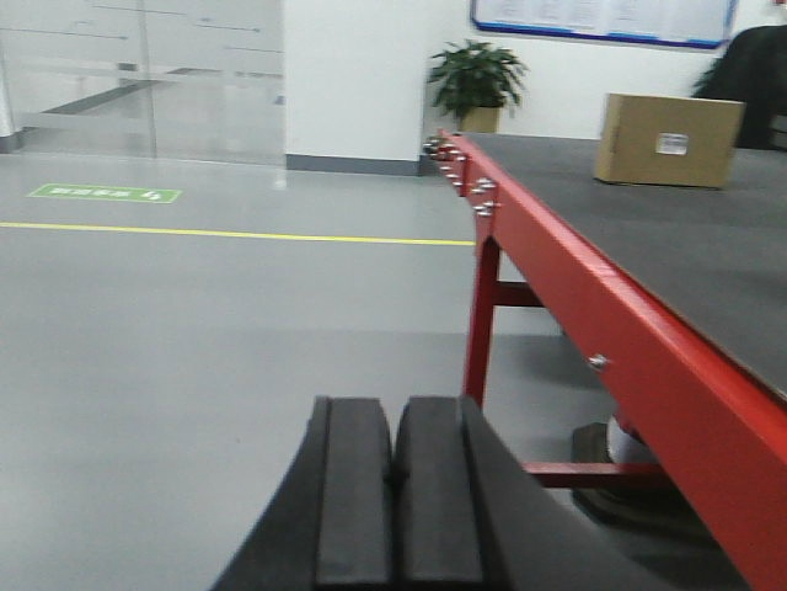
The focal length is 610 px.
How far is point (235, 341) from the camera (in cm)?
197.7
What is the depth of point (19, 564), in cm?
114.1
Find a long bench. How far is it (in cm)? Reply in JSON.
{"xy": [578, 289], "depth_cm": 71.2}
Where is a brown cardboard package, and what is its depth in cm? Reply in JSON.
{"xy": [667, 138], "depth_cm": 99.5}
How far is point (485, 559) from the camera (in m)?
0.085
